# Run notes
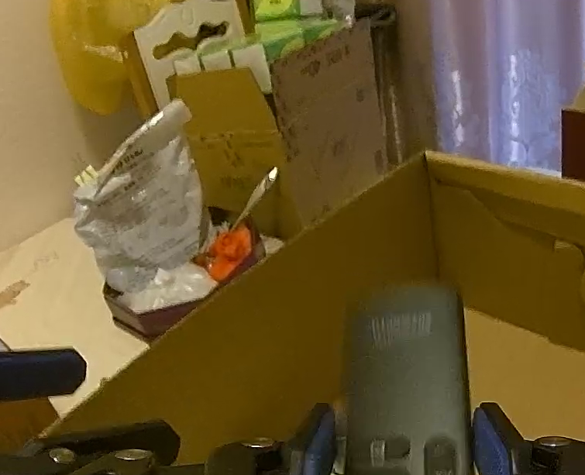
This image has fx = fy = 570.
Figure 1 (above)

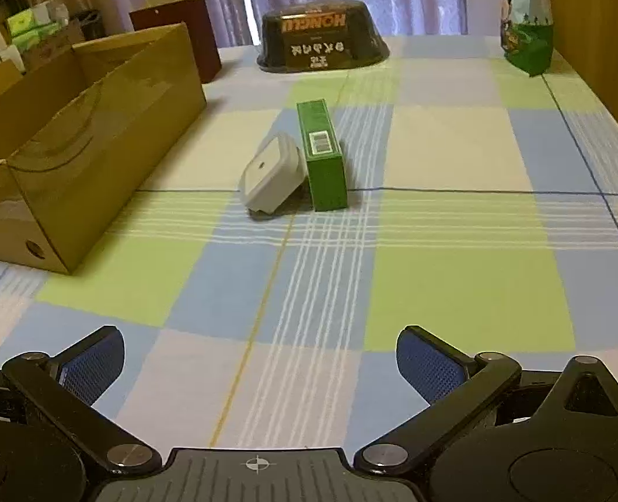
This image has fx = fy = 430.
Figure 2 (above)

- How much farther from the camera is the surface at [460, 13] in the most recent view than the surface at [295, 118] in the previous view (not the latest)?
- 263 mm
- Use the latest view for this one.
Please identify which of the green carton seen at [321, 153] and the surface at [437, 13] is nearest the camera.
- The green carton seen at [321, 153]
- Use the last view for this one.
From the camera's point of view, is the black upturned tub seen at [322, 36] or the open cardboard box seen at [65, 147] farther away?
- The black upturned tub
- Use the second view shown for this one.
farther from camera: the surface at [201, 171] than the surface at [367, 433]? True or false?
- True
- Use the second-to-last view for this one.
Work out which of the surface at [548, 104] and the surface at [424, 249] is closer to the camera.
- The surface at [424, 249]
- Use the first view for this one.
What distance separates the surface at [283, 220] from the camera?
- Approximately 1141 mm
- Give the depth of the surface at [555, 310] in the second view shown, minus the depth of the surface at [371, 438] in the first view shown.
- 143 mm
